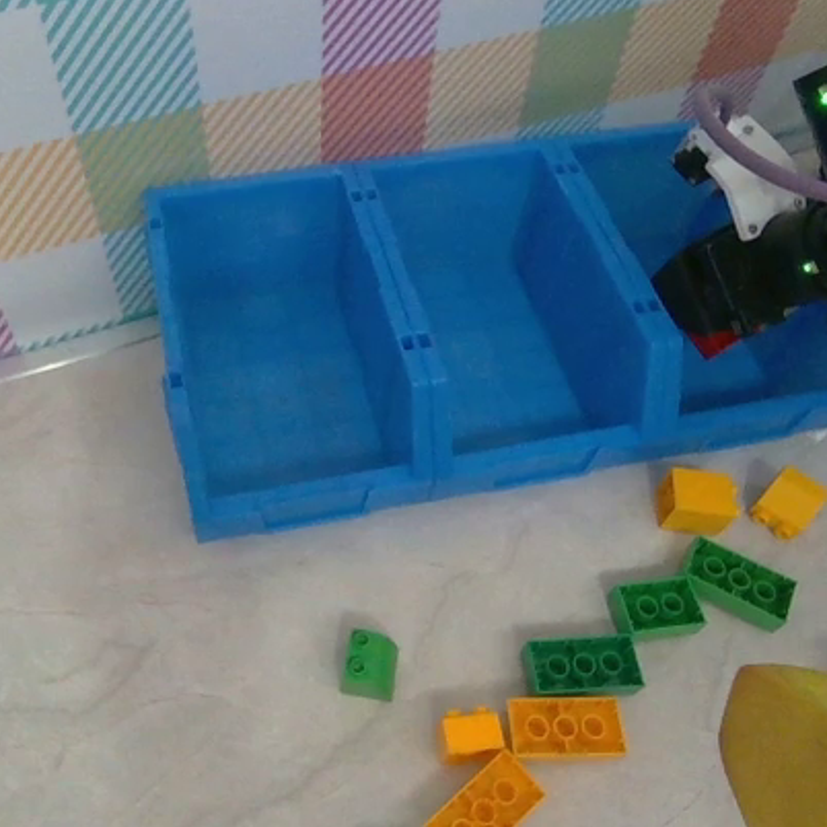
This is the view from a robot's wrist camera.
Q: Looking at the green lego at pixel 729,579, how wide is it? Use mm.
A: 35 mm
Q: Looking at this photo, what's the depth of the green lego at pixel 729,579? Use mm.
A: 506 mm
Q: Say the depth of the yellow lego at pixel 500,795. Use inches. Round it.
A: 17 in
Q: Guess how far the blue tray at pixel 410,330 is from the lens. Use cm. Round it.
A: 50 cm
